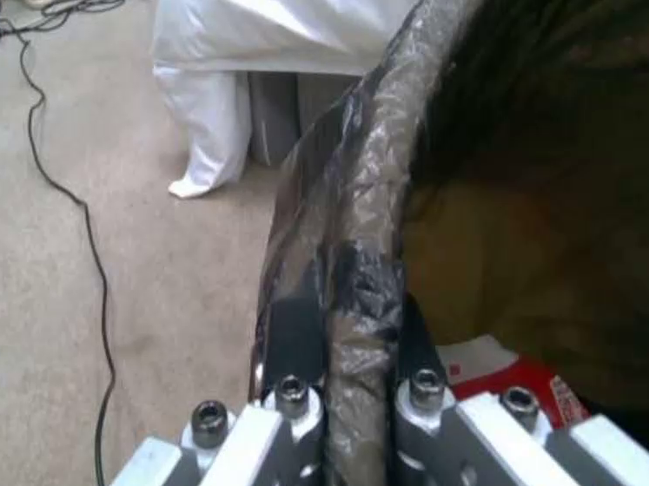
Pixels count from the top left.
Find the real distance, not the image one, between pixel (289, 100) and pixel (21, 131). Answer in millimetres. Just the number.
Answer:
720
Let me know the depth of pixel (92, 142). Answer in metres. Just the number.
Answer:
1.008
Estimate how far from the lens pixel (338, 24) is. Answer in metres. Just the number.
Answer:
0.665
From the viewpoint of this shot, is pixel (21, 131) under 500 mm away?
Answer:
No
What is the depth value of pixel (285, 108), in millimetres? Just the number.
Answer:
878
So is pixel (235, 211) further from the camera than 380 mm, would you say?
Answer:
Yes
